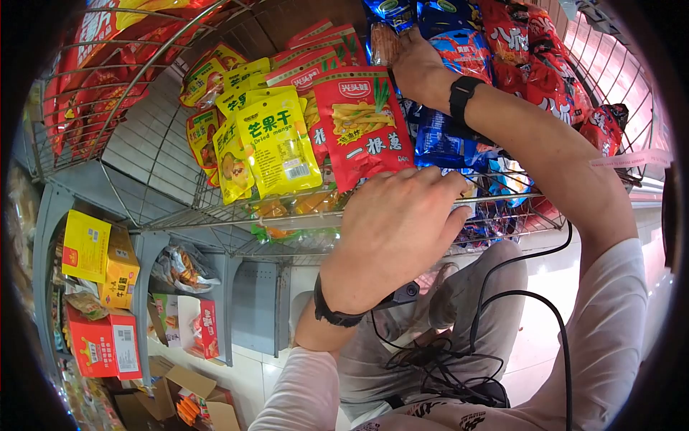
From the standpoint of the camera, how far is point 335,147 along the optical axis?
1.059 ft

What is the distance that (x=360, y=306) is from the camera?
0.165 metres

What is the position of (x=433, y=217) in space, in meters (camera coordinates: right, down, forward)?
(0.070, 0.000, 0.159)

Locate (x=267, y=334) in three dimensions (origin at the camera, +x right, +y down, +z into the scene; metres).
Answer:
(-0.360, 0.563, 0.913)

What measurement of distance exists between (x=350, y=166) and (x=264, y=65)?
1.087 ft

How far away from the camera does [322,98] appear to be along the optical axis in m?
0.336

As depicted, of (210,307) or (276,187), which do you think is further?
(210,307)

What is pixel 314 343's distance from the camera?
0.949ft

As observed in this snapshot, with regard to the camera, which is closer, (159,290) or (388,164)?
(388,164)

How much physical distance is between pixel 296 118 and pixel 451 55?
26.8 cm

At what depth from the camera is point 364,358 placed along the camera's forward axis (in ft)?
1.347

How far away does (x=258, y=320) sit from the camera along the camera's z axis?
3.010 feet

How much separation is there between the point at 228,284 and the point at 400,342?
2.322 ft

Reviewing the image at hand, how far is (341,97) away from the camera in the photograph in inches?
13.11

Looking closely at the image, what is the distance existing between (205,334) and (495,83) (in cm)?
94.2

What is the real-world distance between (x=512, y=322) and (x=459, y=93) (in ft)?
1.393

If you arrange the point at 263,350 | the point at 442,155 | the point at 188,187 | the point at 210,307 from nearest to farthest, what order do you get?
the point at 442,155 < the point at 188,187 < the point at 210,307 < the point at 263,350

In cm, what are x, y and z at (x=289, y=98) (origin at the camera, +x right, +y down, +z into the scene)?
(-9.1, -20.2, 32.6)

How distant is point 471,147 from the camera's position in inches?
10.58

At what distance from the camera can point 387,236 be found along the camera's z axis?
0.161 metres

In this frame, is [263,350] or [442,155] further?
[263,350]

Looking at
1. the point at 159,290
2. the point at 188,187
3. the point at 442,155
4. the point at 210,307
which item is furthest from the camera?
the point at 159,290

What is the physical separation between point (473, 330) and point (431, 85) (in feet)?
1.038
